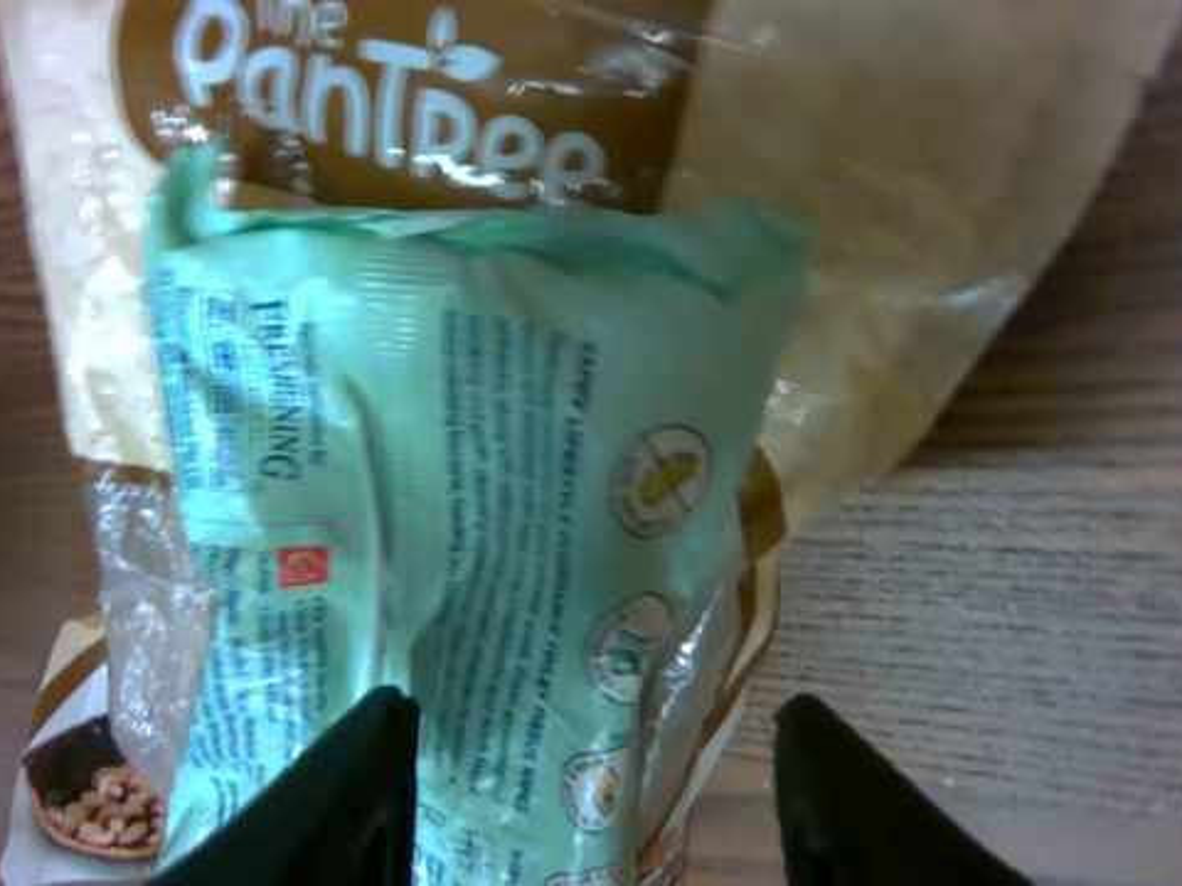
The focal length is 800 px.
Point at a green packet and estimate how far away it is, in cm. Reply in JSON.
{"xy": [466, 382], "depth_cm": 8.2}
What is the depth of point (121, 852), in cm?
16.4
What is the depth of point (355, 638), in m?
0.094
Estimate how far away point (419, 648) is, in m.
0.093
